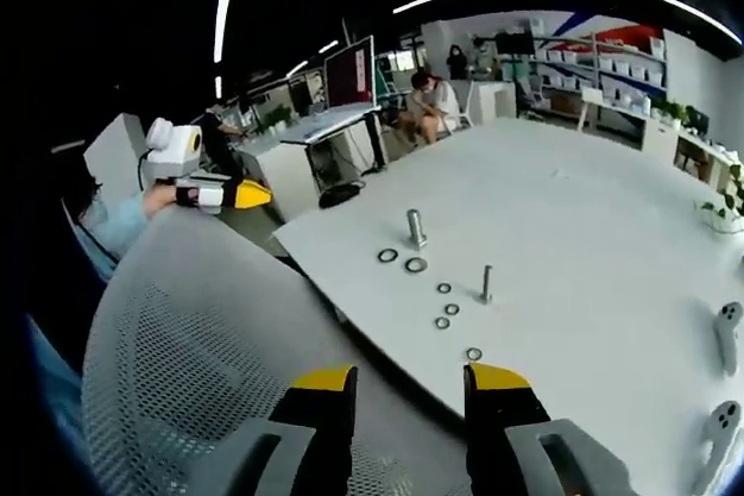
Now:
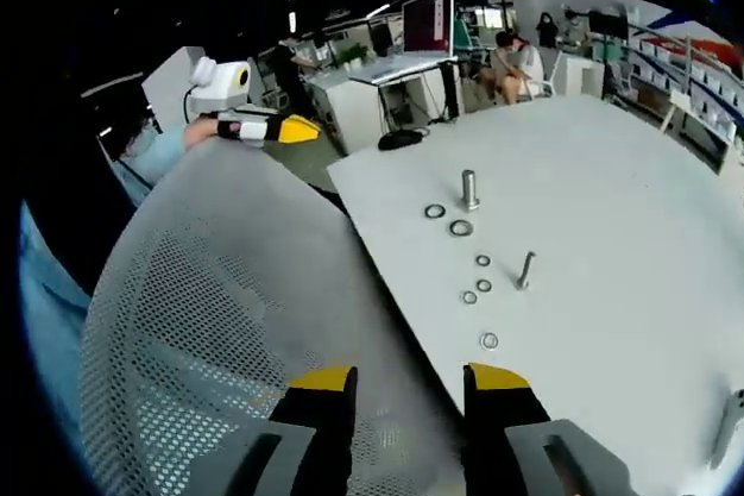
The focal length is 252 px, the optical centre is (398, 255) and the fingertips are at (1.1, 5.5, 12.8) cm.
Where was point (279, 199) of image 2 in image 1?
[240, 265]
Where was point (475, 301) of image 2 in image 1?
[448, 325]
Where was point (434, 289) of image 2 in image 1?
[406, 324]
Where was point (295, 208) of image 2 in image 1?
[255, 273]
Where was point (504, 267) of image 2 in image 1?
[465, 288]
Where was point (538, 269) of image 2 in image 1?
[497, 283]
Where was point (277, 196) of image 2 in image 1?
[238, 263]
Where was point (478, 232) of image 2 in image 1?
[432, 266]
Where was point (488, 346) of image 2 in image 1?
[473, 359]
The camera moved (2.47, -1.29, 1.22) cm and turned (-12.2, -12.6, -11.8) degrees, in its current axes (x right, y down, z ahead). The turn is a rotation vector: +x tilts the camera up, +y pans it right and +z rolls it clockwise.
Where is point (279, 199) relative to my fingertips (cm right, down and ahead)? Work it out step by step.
In image 1: (240, 265)
Lens distortion: too large to triangulate
Estimated depth ~ 28.9 cm
Right of the camera ~ -15.0 cm
Down from the camera ~ -7.1 cm
Offset = (right, down, depth) - fingertips = (-15.0, -7.1, 28.9) - (1.1, 5.5, 12.8) = (-16.1, -12.6, 16.1) cm
Between the fingers? no
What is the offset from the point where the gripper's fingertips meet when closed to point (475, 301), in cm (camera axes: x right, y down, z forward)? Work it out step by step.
In image 1: (448, 325)
Lens distortion: too large to triangulate
Estimated depth ~ 28.1 cm
Right of the camera ~ 9.1 cm
Down from the camera ~ 5.4 cm
Offset = (right, down, depth) - fingertips = (9.1, 5.4, 28.1) - (1.1, 5.5, 12.8) = (8.0, -0.1, 15.3) cm
Between the fingers? no
